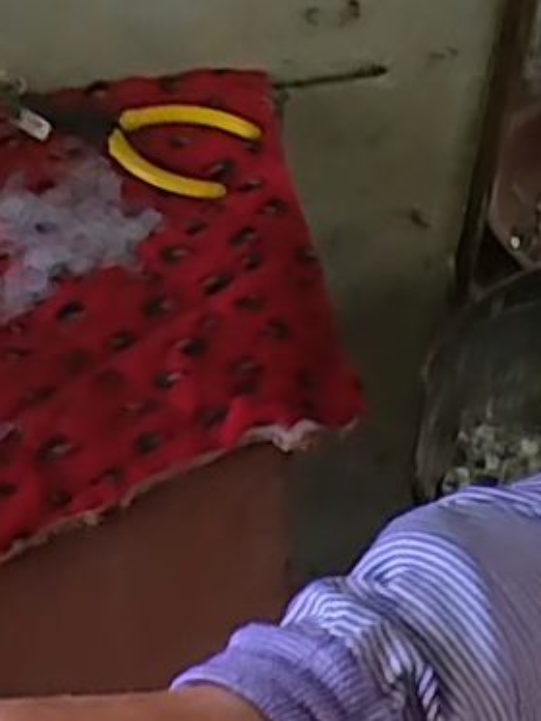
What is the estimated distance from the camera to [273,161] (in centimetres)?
50.2

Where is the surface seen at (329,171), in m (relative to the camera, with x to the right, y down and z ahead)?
(0.031, -0.100, 0.596)

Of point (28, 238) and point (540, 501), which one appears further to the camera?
point (28, 238)

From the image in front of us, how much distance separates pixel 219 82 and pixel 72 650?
0.289m

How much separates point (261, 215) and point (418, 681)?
256mm

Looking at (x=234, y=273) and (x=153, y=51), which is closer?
(x=234, y=273)

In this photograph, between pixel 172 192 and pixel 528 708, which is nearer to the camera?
pixel 528 708

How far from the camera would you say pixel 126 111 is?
0.516 metres

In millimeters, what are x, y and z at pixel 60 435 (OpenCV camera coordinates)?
(-80, 29, 411)

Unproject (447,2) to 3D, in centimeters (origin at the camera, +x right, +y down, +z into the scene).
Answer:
(8.0, -16.2, 52.5)

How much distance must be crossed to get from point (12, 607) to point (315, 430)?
5.30 inches

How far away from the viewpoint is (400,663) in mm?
271

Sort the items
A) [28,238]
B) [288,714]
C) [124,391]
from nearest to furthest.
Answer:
1. [288,714]
2. [124,391]
3. [28,238]

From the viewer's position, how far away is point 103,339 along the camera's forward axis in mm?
442

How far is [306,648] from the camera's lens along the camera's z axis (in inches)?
10.85

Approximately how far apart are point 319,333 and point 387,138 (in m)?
0.164

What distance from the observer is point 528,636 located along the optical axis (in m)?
0.296

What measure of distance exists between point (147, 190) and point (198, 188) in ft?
0.075

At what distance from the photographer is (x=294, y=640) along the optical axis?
281 mm

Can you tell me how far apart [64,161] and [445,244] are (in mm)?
243

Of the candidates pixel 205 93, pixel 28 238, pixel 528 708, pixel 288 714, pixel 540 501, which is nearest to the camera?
pixel 288 714

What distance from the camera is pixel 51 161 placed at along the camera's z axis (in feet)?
1.658

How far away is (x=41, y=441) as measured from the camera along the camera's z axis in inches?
16.16
